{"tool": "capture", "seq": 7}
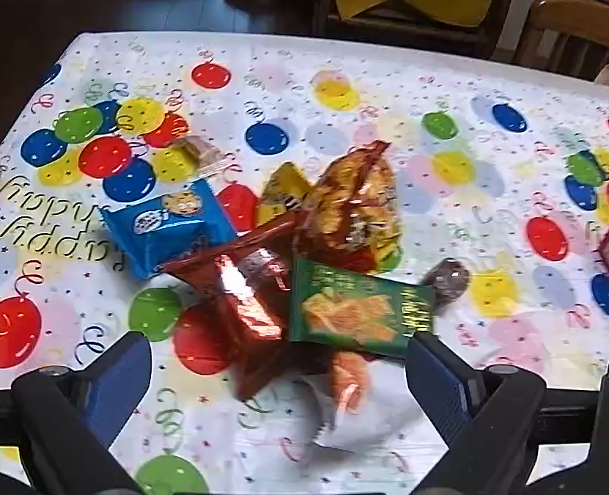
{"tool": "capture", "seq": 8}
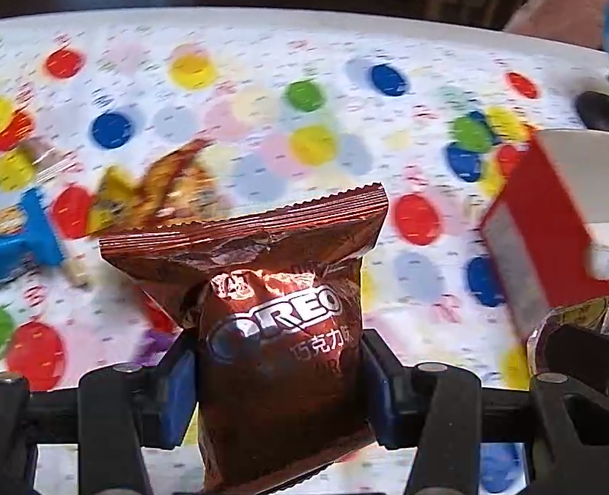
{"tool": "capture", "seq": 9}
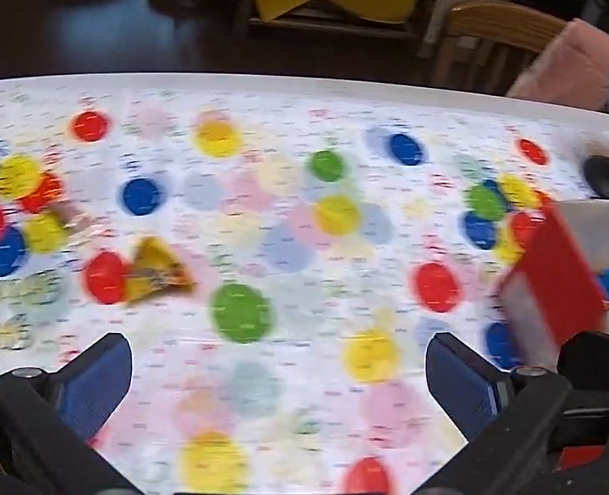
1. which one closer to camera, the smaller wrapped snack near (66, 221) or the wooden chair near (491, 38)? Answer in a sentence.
Between the smaller wrapped snack near (66, 221) and the wooden chair near (491, 38), the one closer to the camera is the smaller wrapped snack.
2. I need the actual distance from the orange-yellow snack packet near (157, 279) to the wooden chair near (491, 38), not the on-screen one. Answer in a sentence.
Taking depth into account, the orange-yellow snack packet near (157, 279) and the wooden chair near (491, 38) are 83 centimetres apart.
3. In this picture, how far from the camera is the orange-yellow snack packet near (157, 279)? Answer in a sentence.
The estimated depth of the orange-yellow snack packet near (157, 279) from the camera is 38 centimetres.
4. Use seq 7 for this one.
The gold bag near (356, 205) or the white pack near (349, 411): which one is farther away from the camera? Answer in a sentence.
Between the gold bag near (356, 205) and the white pack near (349, 411), the one lying at greater depth is the gold bag.
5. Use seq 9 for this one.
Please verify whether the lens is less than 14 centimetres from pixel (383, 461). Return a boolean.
False
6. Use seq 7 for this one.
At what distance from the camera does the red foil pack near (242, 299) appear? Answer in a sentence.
Relative to the camera, the red foil pack near (242, 299) sits at a depth of 31 centimetres.
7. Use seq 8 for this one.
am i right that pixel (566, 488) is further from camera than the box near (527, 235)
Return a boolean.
False
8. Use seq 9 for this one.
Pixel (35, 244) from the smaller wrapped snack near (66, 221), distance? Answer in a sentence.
Pixel (35, 244) and the smaller wrapped snack near (66, 221) are 3 centimetres apart.
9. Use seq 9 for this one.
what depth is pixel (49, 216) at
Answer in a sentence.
By my estimate, pixel (49, 216) is 42 centimetres from the camera.
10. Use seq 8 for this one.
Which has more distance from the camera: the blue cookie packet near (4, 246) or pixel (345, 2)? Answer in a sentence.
Depth comparison of pixel (345, 2) and the blue cookie packet near (4, 246): the farther is pixel (345, 2).
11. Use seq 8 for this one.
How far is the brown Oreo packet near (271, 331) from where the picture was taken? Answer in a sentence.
Along the camera's viewing axis, the brown Oreo packet near (271, 331) is 13 centimetres out.
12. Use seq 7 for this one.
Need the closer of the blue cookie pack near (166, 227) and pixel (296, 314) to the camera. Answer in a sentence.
In the depth comparison of the blue cookie pack near (166, 227) and pixel (296, 314), the closer one is pixel (296, 314).
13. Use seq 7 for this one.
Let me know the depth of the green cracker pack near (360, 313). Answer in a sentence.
The depth at the green cracker pack near (360, 313) is 30 centimetres.
